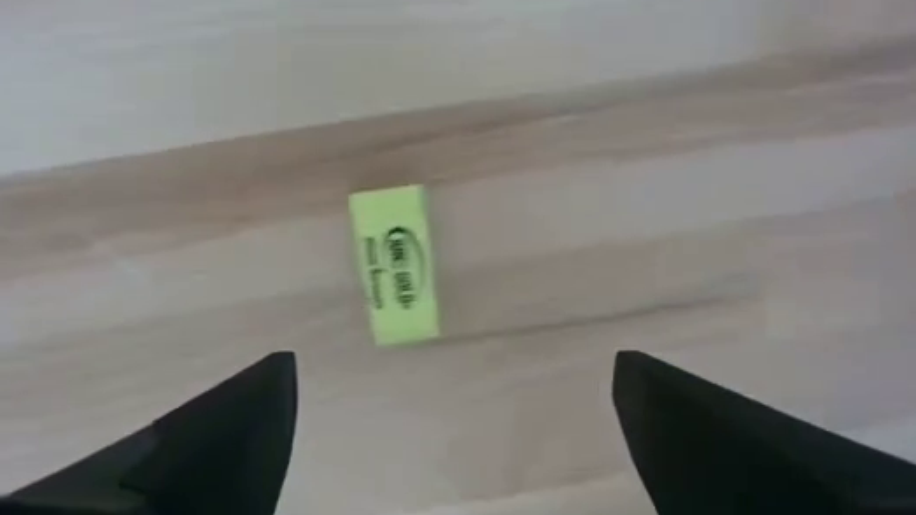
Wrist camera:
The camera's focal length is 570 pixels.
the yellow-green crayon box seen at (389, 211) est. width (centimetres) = 2.0
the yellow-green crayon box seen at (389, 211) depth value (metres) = 0.151
